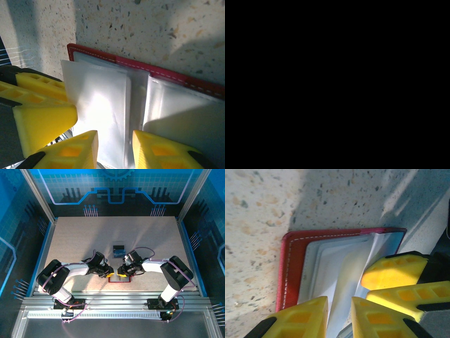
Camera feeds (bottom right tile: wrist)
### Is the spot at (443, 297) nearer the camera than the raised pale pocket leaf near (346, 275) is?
yes

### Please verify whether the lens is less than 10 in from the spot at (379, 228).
yes

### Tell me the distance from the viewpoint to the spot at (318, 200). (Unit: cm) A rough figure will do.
Maybe 7 cm.

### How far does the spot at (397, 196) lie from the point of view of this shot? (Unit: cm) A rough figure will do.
12 cm from the camera.

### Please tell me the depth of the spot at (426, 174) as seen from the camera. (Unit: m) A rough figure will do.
The depth is 0.15 m.

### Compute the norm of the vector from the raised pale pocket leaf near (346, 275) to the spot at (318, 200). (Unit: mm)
Around 69 mm, point to point.

